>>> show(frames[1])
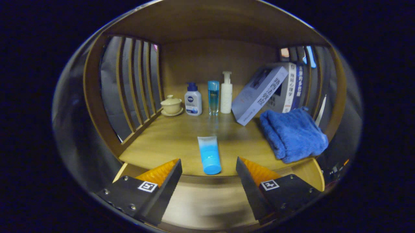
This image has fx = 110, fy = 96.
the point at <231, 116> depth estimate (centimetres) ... 38.0
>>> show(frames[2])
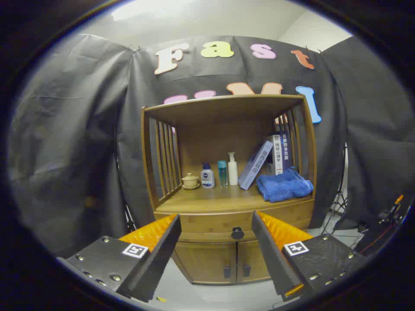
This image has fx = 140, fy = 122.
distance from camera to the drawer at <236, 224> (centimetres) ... 38.5
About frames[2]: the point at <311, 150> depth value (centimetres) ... 37.0
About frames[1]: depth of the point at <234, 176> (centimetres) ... 16.4
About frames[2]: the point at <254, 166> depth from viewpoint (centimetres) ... 56.8
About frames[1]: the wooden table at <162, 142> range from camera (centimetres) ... 24.5
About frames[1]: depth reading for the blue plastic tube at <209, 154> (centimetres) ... 17.9
